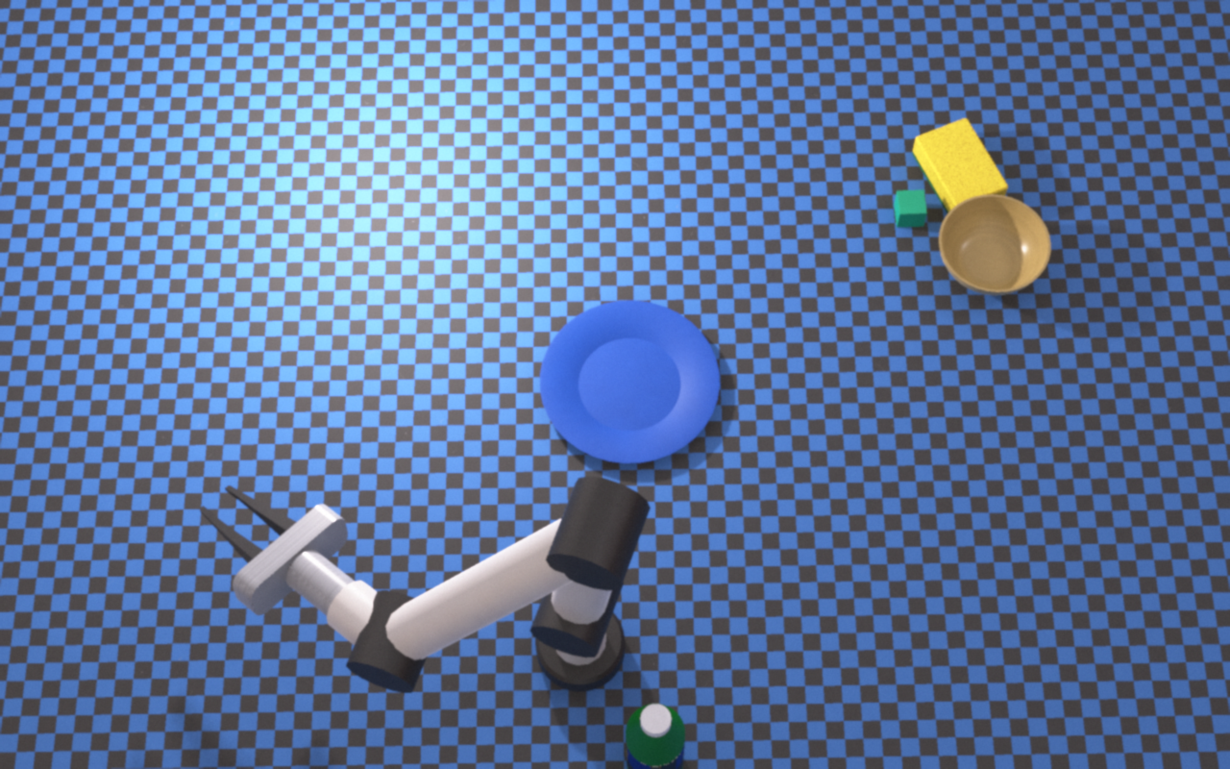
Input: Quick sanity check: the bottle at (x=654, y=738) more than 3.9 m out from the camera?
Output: No.
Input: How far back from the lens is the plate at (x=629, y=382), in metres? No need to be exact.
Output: Roughly 2.3 m.
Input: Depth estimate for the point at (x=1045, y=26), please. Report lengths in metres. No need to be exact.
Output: Roughly 2.5 m.
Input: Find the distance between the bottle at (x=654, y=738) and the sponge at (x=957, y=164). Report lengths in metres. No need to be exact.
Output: Roughly 0.8 m.
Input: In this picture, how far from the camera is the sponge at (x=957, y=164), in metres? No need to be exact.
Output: Roughly 2.4 m.
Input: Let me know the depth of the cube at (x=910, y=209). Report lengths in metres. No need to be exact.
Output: Roughly 2.4 m.
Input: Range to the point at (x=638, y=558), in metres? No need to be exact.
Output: Roughly 2.2 m.
